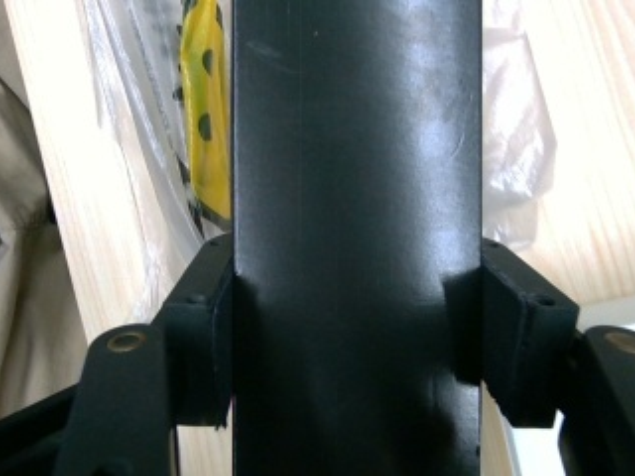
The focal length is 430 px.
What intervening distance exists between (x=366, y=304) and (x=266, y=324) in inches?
0.80

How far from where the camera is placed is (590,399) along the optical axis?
63 millimetres

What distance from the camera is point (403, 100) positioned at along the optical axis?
88 mm

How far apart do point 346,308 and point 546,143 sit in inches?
8.46

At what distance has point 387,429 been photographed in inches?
3.42

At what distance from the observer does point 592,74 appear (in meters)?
0.248

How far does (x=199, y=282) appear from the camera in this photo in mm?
79

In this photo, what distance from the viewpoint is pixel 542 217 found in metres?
0.247

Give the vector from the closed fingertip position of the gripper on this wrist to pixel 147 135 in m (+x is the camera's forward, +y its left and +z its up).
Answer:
(0.129, 0.103, 0.064)

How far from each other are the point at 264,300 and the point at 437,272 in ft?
0.116

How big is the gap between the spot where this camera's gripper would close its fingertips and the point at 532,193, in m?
0.180

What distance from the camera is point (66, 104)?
9.48 inches

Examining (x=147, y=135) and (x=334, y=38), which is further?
(x=147, y=135)

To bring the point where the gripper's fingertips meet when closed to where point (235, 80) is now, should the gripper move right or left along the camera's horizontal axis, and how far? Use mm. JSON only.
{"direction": "left", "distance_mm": 24}

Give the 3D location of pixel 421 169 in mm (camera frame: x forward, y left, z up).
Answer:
(88, -21, 14)

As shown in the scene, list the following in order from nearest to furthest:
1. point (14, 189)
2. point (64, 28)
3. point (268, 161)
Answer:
point (268, 161), point (64, 28), point (14, 189)

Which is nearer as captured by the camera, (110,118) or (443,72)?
(443,72)

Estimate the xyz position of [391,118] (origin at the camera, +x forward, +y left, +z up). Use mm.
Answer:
(88, -15, 24)

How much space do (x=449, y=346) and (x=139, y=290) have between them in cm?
19.8

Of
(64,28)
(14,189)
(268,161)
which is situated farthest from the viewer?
(14,189)

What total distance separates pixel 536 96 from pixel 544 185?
51mm

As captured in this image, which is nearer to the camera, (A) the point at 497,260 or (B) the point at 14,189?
(A) the point at 497,260

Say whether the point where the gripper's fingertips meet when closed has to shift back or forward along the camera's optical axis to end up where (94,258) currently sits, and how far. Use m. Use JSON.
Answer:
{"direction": "forward", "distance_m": 0.128}

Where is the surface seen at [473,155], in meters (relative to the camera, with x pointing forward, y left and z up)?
(0.088, -0.032, 0.017)

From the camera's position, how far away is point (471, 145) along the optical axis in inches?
3.48

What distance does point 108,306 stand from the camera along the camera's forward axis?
0.786ft

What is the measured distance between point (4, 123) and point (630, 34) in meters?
0.376
